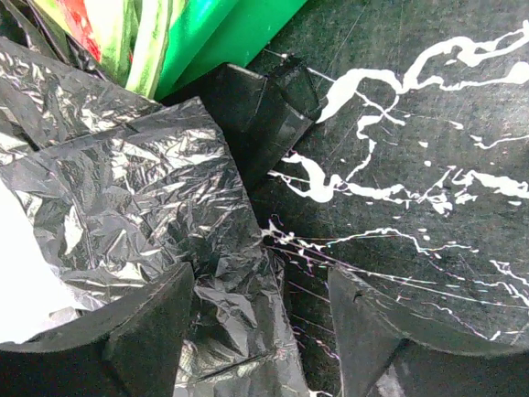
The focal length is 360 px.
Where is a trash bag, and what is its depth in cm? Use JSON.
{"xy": [125, 182], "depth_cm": 14.4}
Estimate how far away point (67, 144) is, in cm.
14.1
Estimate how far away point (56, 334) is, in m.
0.072
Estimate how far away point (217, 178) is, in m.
0.147
